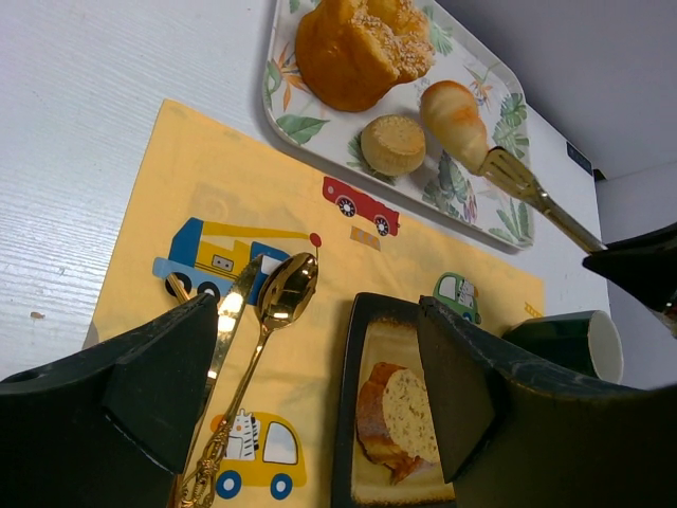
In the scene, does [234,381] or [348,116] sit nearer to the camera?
[234,381]

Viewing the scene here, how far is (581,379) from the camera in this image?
76 mm

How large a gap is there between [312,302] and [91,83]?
0.235m

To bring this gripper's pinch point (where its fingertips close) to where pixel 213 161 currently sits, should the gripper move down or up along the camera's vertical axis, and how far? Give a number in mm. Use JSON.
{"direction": "up", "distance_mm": 94}

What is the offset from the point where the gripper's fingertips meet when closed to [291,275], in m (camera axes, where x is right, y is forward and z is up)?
(-0.025, 0.174, 0.003)

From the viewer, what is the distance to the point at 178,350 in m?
0.110

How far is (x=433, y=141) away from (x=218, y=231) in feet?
1.010

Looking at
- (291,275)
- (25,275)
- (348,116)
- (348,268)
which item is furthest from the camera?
(348,116)

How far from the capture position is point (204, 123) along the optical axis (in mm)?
336

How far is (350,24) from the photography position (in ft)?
1.155

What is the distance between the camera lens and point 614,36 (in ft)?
1.965

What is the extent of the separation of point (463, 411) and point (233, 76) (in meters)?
0.350

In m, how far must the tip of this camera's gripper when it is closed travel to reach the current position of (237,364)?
0.185

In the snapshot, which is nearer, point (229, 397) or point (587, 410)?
point (587, 410)

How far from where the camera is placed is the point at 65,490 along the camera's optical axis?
6.8cm

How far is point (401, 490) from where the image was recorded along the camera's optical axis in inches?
14.46

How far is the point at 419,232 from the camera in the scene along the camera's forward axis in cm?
47.0

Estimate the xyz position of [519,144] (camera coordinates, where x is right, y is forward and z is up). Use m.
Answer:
(0.297, 0.647, 0.178)

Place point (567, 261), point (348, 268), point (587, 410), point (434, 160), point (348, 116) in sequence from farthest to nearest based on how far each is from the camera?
point (567, 261), point (434, 160), point (348, 116), point (348, 268), point (587, 410)

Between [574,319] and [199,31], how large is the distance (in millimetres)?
475

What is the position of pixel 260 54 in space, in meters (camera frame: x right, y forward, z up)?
(-0.065, 0.386, 0.190)

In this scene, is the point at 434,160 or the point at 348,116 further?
the point at 434,160

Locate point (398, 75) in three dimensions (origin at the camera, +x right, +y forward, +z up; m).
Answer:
(0.062, 0.380, 0.168)

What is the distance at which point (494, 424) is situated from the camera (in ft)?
0.261

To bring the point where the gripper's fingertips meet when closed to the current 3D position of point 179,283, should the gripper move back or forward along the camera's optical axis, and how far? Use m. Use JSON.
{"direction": "forward", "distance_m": 0.138}

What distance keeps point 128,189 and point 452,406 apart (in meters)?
0.268

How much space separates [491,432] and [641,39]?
0.750m
